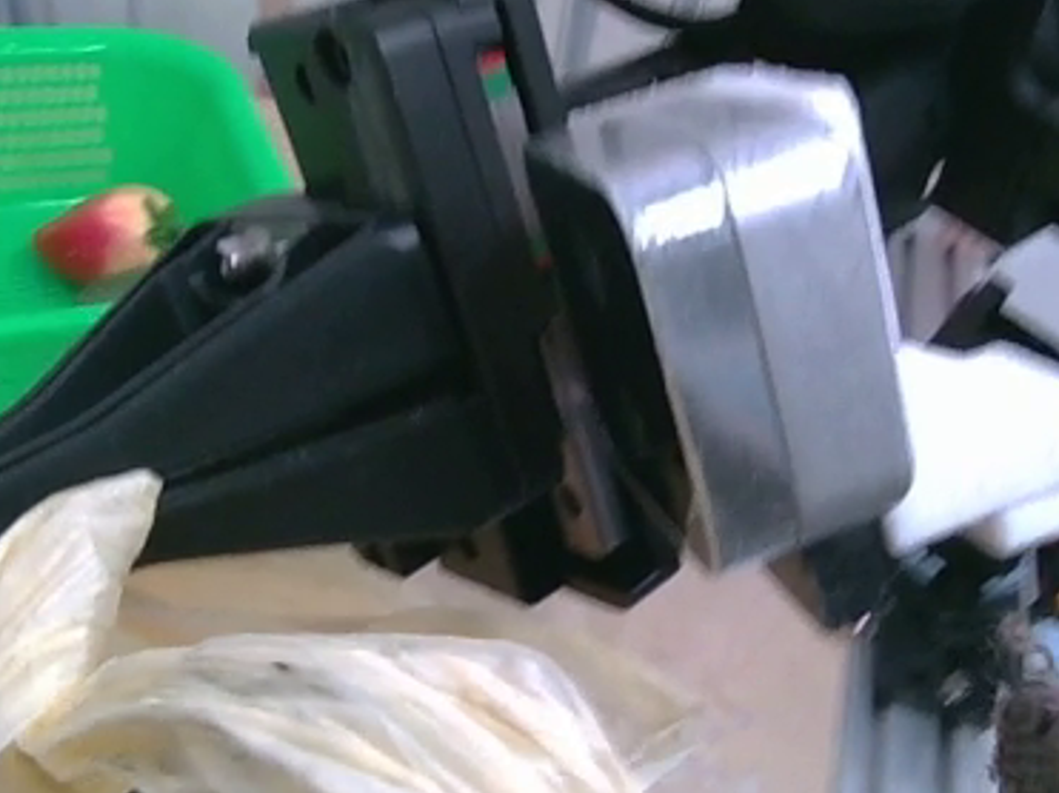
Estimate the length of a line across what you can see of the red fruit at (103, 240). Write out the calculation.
Physical size ≈ 6.9 cm
Edge pixels: (51, 267), (173, 206)
Apparent size = √((173 − 51)² + (267 − 206)²) = 136 px
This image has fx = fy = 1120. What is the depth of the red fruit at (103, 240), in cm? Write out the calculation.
Depth = focal length × physical size ÷ apparent size = 1120 × 6.9 ÷ 136 = 56.8 cm
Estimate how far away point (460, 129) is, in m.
0.143
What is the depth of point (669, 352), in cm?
10.0
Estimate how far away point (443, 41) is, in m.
0.140
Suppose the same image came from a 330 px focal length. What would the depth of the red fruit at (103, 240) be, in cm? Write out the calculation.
Depth = focal length × physical size ÷ apparent size = 330 × 6.9 ÷ 136 = 16.7 cm
